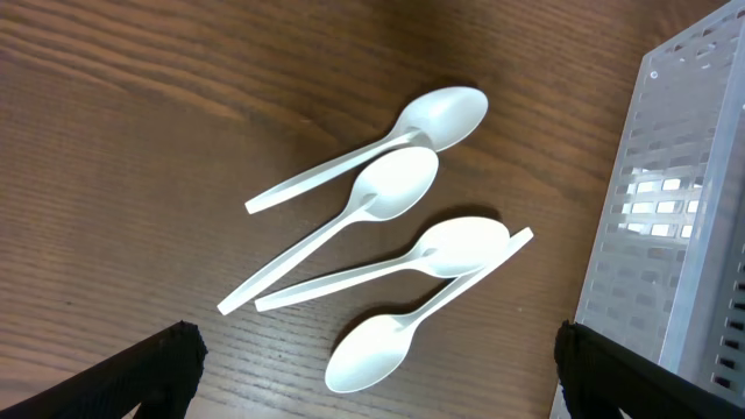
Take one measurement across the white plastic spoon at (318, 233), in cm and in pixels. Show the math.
Real size ≈ 15.6 cm
Opposite edges: (234, 290), (436, 155)
Size in pixels = √((436 − 234)² + (290 − 155)²) = 243 px
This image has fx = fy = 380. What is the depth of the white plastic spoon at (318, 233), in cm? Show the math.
Depth = focal length × real size / size in pixels = 380 × 15.6 / 243 = 24.4 cm
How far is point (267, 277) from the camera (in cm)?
24.4
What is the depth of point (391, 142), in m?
0.25
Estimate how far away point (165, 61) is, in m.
0.24
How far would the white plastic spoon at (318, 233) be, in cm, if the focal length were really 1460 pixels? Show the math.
Depth = focal length × real size / size in pixels = 1460 × 15.6 / 243 = 93.7 cm
